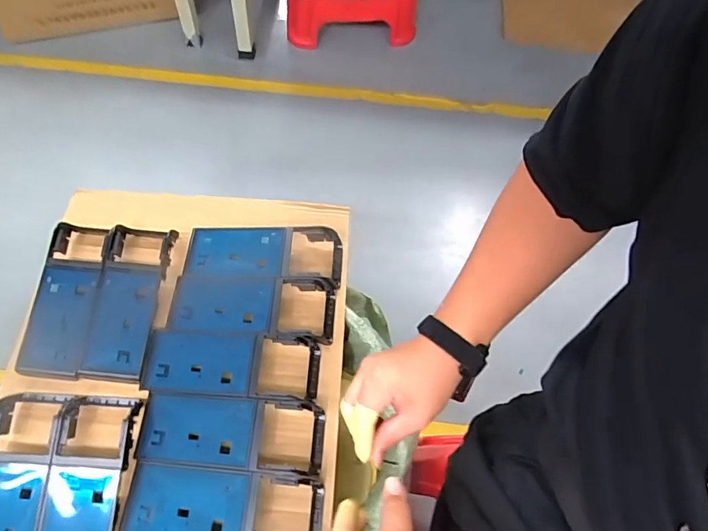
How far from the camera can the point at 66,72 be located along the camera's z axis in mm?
1295

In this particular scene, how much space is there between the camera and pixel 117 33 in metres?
1.321

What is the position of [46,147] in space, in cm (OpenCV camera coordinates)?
(-83.2, -31.8, 124.6)

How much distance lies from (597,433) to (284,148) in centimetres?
104.2

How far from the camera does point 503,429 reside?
0.456 m

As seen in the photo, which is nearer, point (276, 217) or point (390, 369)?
point (390, 369)

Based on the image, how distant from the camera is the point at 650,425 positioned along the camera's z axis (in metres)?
0.273

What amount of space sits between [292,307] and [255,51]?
1028 millimetres

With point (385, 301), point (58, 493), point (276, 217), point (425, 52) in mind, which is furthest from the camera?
point (425, 52)

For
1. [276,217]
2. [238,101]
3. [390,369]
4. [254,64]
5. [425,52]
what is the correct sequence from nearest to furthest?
[390,369] < [276,217] < [238,101] < [254,64] < [425,52]

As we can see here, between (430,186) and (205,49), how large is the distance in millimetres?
760

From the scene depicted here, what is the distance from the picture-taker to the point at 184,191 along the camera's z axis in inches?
46.94

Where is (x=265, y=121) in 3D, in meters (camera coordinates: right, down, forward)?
(-0.229, -0.370, 1.228)

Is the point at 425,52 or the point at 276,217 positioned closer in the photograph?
the point at 276,217

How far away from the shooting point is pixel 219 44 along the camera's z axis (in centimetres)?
138.6

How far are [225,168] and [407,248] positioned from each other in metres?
0.492

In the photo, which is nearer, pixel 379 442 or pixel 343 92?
pixel 379 442

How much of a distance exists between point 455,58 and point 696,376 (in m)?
1.664

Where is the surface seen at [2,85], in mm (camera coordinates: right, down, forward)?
(-954, -488, 1242)

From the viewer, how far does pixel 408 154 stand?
1.281 metres

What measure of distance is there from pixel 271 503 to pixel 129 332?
10.34 inches

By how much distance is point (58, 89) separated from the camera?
1262mm

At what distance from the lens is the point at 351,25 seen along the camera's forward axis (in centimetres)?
145.2
